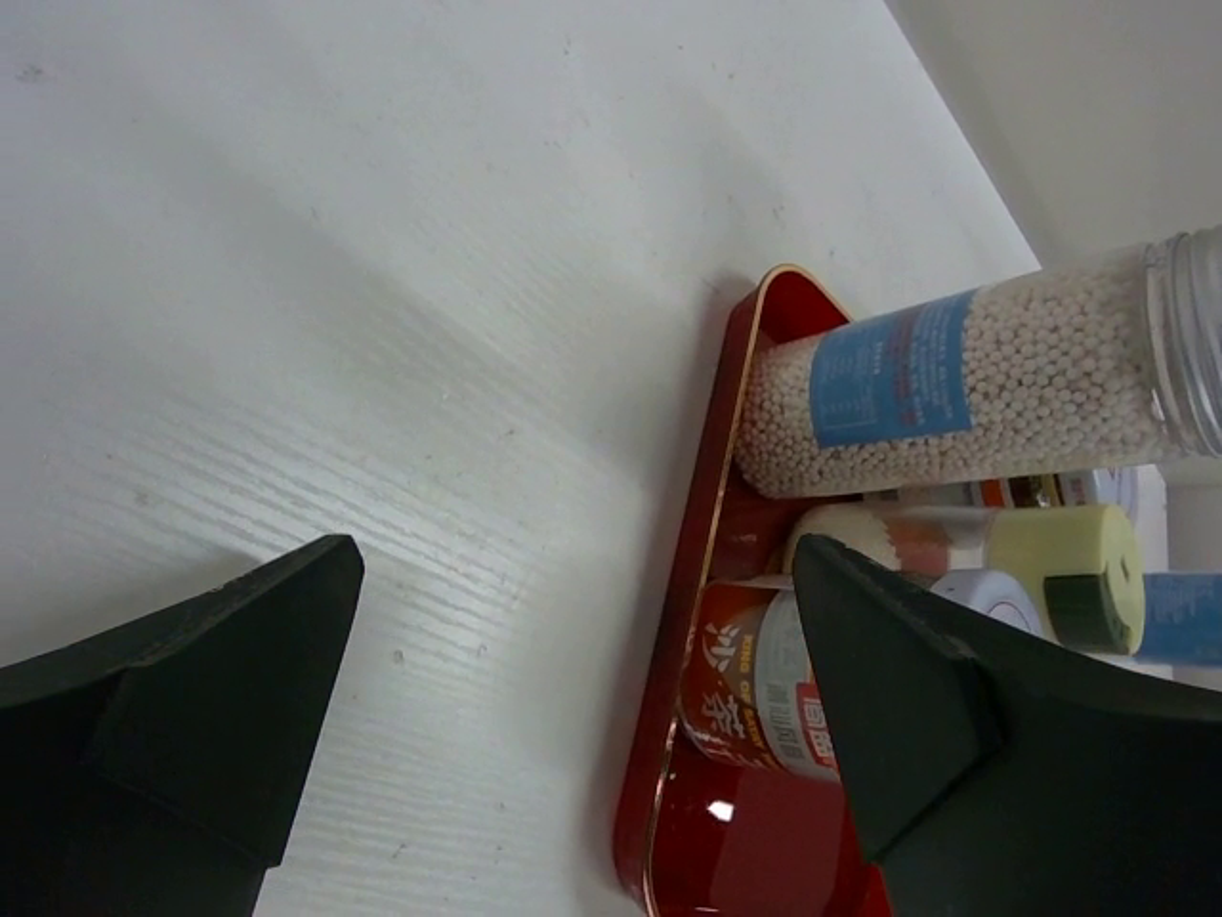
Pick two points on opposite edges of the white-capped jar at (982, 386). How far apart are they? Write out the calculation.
True span: about 5.5 cm
Opposite edges: (972, 290), (993, 476)
Span in pixels = sqrt((993 - 972)^2 + (476 - 290)^2) = 187 px
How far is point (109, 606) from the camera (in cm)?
14.3
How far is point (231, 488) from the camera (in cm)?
16.1
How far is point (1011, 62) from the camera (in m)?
0.47
